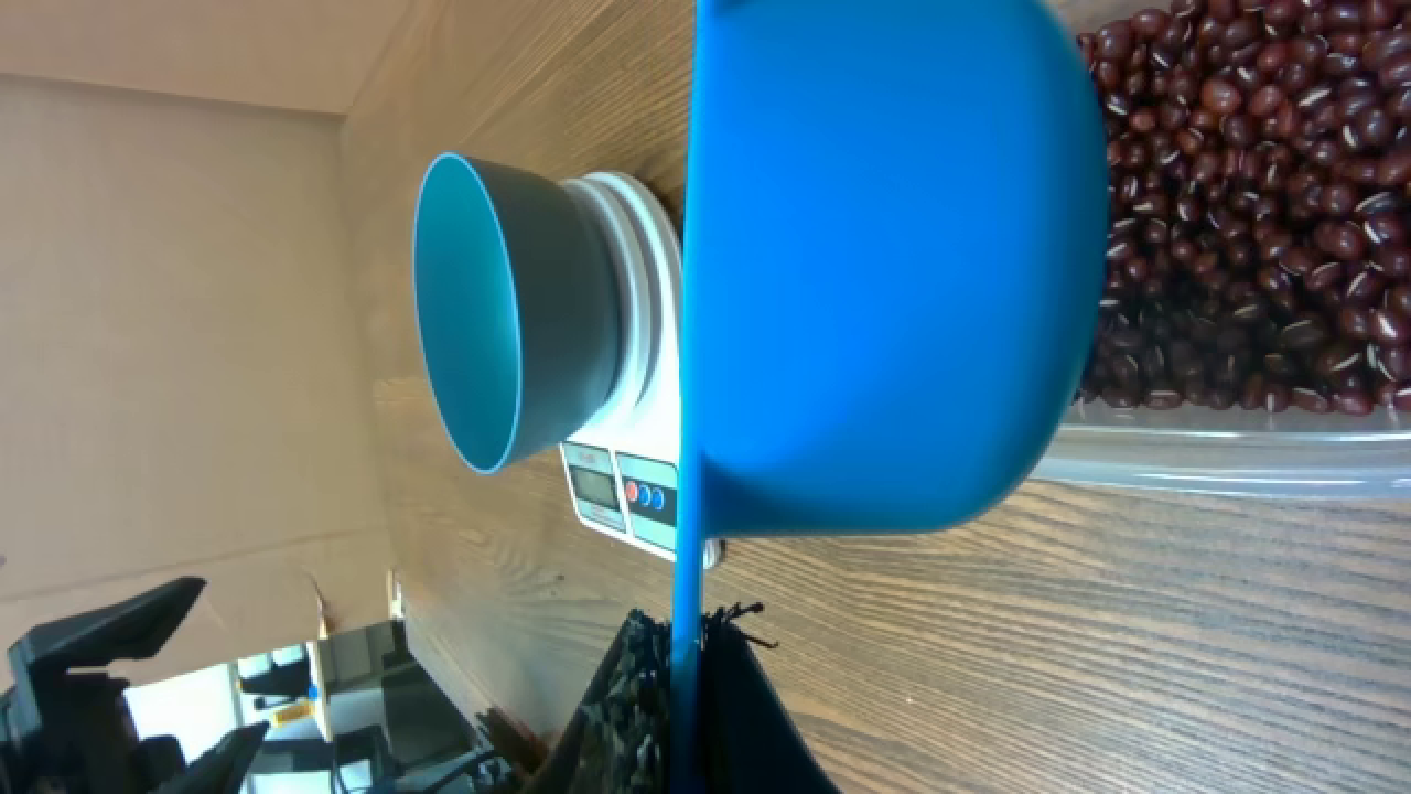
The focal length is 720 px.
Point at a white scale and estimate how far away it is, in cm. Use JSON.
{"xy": [620, 451], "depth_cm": 42.4}
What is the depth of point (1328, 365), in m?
0.133
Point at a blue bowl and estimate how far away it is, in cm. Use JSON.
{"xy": [512, 265], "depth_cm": 30.6}
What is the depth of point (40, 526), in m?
0.810
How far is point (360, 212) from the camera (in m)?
0.902
